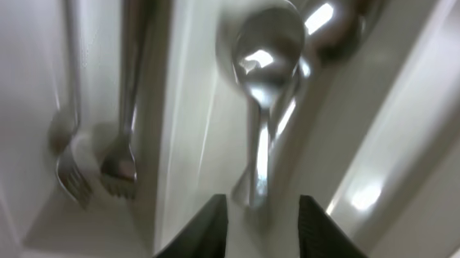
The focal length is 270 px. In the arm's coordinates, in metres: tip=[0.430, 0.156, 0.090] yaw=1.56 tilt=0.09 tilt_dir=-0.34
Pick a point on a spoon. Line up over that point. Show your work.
Spoon: pixel (268, 46)
Where the gripper would land: (264, 92)
Offset right in the image ≈ 0.002 m
Offset up in the image ≈ 0.032 m
Image right, in the arm's axes = (cos(yaw), sin(yaw)) = (cos(1.56), sin(1.56)) = (0.011, 1.000)
Image up, in the arm's axes = (-sin(yaw), cos(yaw)) = (-1.000, 0.011)
Move = offset right * image right + offset up * image up = 0.002 * (0.011, 1.000) + 0.032 * (-1.000, 0.011) = (-0.032, 0.002) m
Goal = tip + move = (0.430, 0.156) + (-0.032, 0.002) = (0.398, 0.158) m
Distance to move = sqrt((-0.032)^2 + 0.002^2) = 0.032 m
Lined up before the move (within 0.02 m)? 0.032 >= 0.02, so no
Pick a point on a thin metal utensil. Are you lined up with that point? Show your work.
Thin metal utensil: pixel (119, 175)
Where the gripper would land: (264, 92)
Offset right in the image ≈ -0.114 m
Offset up in the image ≈ -0.072 m
Image right, in the arm's axes = (cos(yaw), sin(yaw)) = (cos(1.56), sin(1.56)) = (0.011, 1.000)
Image up, in the arm's axes = (-sin(yaw), cos(yaw)) = (-1.000, 0.011)
Move = offset right * image right + offset up * image up = -0.114 * (0.011, 1.000) + (-0.072) * (-1.000, 0.011) = (0.071, -0.115) m
Goal = tip + move = (0.430, 0.156) + (0.071, -0.115) = (0.501, 0.041) m
Distance to move = sqrt(0.071^2 + (-0.115)^2) = 0.135 m
Lined up (within 0.02 m)? 0.135 >= 0.02, so no
